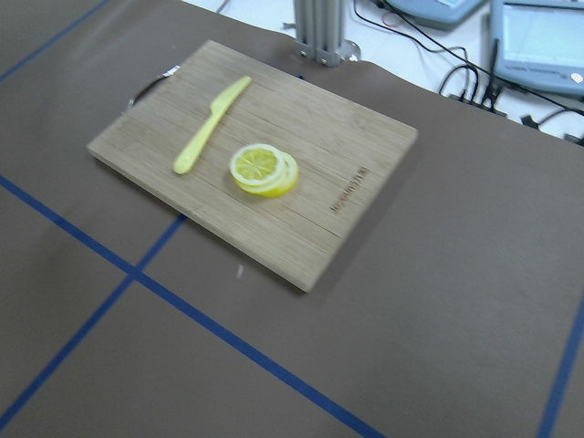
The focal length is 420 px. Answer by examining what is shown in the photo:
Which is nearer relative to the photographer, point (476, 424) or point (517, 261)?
point (476, 424)

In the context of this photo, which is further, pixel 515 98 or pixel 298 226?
pixel 515 98

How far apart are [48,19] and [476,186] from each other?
0.715m

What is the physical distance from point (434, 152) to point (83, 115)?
46.2 centimetres

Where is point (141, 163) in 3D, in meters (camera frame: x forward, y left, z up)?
(0.500, 0.179, 0.064)

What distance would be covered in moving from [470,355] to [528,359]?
50mm

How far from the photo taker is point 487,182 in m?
0.473

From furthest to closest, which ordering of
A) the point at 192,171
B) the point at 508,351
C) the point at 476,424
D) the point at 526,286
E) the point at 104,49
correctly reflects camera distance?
the point at 104,49, the point at 192,171, the point at 526,286, the point at 508,351, the point at 476,424

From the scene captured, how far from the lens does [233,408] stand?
0.367 meters

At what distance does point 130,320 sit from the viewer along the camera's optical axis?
41.5 centimetres

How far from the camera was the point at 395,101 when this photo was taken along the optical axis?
0.546m

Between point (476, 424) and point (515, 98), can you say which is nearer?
point (476, 424)

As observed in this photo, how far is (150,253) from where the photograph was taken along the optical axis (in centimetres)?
45.4

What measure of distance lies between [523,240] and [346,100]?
261 mm

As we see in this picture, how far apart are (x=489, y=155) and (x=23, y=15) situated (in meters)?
0.770

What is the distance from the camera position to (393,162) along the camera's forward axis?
47.8 cm

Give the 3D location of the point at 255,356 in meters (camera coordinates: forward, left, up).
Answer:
(0.389, 0.035, -0.128)

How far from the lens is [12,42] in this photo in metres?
0.672

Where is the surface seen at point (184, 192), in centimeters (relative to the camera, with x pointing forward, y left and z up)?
(47.3, 12.1, 2.8)

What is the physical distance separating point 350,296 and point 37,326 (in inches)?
12.27

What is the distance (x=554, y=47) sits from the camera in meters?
0.693

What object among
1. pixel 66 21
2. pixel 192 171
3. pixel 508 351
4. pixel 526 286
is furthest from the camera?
pixel 66 21

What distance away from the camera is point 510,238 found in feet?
1.426
